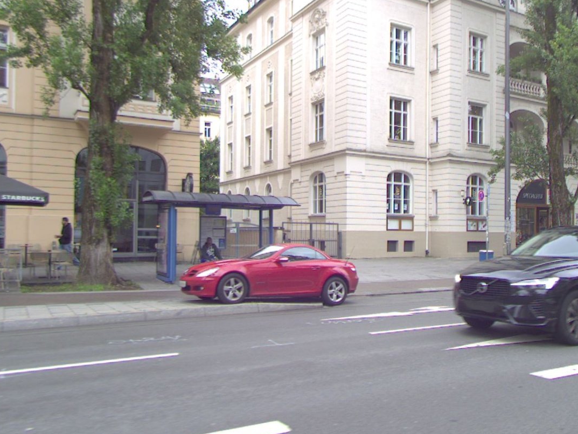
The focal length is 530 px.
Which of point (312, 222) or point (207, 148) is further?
point (207, 148)

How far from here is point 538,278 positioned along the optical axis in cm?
737

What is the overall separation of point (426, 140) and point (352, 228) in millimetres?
7024

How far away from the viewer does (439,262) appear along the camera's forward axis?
900 inches

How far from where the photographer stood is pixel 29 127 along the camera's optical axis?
2086 centimetres

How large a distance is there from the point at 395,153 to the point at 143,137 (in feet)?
44.0

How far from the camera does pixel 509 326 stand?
7.95 meters

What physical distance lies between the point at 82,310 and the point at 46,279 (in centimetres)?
659

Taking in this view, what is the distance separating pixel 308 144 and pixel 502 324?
76.9 ft

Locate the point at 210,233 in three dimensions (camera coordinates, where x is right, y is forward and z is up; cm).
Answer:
(-257, 1760, -51)

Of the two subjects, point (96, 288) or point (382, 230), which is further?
point (382, 230)

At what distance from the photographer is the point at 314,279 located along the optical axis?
38.0 feet

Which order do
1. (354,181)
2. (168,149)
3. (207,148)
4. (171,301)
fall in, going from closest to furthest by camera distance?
1. (171,301)
2. (168,149)
3. (354,181)
4. (207,148)

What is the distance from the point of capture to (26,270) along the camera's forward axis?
51.4 feet

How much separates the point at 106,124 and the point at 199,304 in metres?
6.97

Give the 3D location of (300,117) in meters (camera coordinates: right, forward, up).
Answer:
(0.71, 31.83, 5.75)

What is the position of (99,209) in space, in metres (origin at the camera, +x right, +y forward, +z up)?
(-5.00, 14.34, 0.18)

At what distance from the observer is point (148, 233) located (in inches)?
910

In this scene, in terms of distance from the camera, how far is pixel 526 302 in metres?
7.66

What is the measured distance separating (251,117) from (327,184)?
47.1ft

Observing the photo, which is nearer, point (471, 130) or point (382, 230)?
point (382, 230)

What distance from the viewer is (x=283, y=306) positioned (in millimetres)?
10874

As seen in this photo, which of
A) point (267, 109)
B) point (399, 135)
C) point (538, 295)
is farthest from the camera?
point (267, 109)
